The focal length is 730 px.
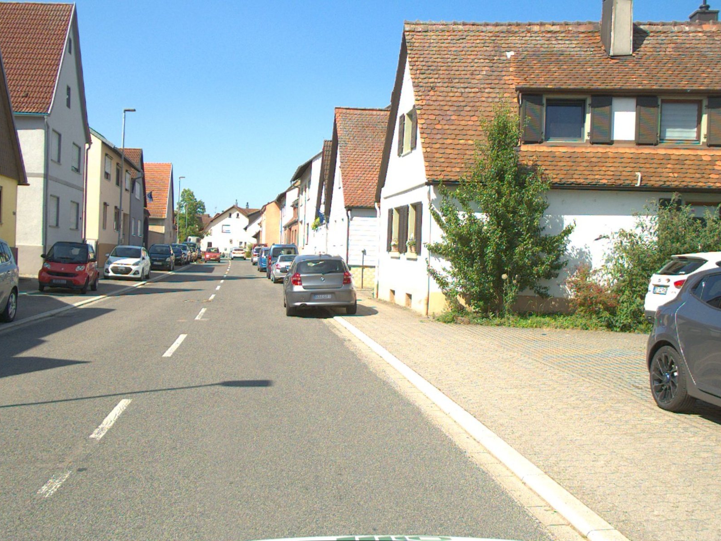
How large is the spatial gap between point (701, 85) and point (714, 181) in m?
2.34

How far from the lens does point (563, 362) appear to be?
992 centimetres

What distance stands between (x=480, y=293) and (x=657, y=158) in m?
5.35

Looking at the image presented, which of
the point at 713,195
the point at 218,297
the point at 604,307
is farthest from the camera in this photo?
the point at 218,297

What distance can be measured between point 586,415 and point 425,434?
168 cm

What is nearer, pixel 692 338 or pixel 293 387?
pixel 692 338

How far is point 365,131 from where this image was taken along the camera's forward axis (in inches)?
1316

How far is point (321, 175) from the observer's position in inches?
1709

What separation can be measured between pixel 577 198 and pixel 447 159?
322cm

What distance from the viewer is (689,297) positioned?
23.2 ft

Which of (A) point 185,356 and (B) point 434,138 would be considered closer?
(A) point 185,356

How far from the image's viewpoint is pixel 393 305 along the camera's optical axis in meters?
19.8

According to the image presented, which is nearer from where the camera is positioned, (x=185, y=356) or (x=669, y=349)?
(x=669, y=349)

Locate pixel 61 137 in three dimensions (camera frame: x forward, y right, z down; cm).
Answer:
(3330, -1372, -584)

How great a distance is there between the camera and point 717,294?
267 inches

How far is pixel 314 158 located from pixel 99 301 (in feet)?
97.7

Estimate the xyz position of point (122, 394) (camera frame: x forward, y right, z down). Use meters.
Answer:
(7.51, -2.45, 1.22)

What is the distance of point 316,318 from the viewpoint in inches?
650

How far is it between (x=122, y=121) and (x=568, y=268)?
1117 inches

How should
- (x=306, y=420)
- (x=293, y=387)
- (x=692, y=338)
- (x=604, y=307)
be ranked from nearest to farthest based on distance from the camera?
(x=306, y=420)
(x=692, y=338)
(x=293, y=387)
(x=604, y=307)

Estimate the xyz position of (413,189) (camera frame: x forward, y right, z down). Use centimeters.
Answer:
(2002, 146, -214)

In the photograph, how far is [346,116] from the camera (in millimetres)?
33932

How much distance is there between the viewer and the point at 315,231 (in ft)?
161
